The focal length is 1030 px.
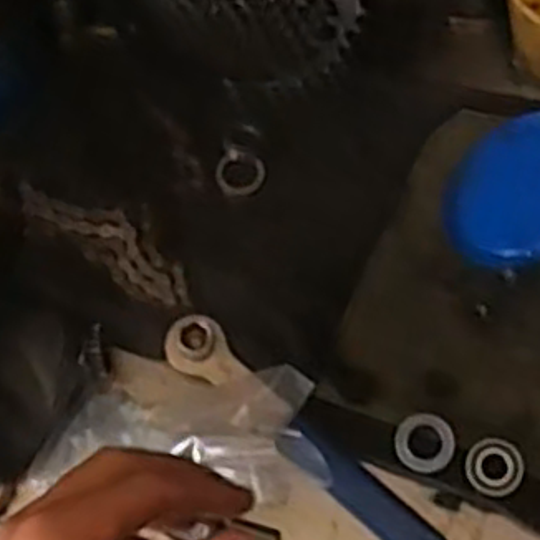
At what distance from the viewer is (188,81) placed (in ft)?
2.14

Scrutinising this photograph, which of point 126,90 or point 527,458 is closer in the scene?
point 527,458

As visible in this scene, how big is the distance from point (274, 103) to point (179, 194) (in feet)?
0.27

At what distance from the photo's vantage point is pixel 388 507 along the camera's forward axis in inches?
22.17

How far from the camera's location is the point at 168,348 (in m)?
0.58

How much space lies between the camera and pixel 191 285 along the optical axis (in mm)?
608

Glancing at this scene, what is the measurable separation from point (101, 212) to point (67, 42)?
0.13 metres

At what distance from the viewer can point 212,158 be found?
64.5 centimetres

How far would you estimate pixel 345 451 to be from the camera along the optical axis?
22.38 inches

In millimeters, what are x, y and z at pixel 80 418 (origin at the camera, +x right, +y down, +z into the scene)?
(-104, 81, 561)

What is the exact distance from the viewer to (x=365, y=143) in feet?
2.03

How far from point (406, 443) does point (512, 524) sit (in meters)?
0.07

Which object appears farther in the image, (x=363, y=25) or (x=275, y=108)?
(x=275, y=108)

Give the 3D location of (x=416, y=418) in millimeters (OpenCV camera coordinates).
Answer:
(81, 82, 570)

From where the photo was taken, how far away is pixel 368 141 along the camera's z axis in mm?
621

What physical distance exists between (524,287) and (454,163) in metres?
0.09

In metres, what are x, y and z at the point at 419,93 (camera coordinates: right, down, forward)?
(0.091, -0.107, 0.625)

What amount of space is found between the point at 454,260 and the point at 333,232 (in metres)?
0.07

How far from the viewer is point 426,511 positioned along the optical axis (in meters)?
0.56

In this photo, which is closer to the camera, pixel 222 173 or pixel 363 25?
pixel 363 25

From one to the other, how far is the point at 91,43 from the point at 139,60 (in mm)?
35
